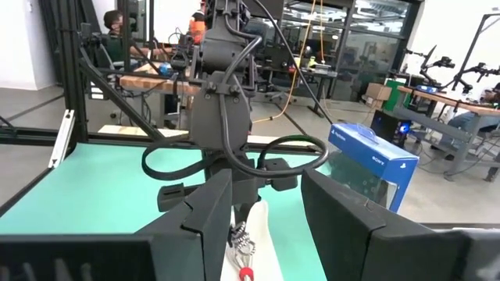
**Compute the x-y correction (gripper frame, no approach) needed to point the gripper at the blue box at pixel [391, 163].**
It's 225 mm to the right and 129 mm down in the gripper's frame.

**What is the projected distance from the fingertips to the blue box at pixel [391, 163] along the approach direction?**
282 mm from the fingertips.

